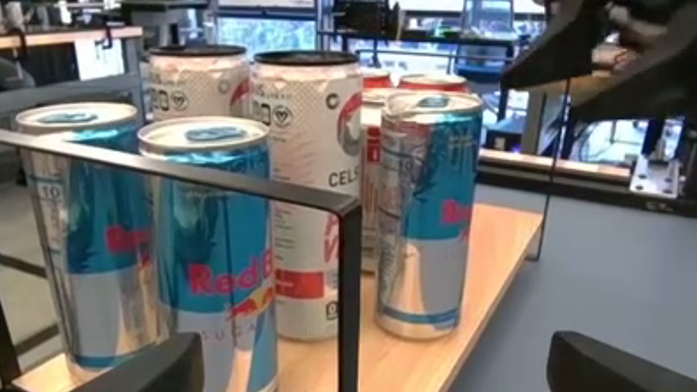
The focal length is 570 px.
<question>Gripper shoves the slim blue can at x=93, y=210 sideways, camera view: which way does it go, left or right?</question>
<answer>left</answer>
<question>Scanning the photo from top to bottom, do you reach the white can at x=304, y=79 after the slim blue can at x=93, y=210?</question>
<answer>no</answer>
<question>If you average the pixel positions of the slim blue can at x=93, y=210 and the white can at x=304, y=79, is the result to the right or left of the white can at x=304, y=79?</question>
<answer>left</answer>
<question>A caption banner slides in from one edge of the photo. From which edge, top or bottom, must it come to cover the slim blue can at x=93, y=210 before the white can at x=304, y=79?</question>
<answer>bottom</answer>
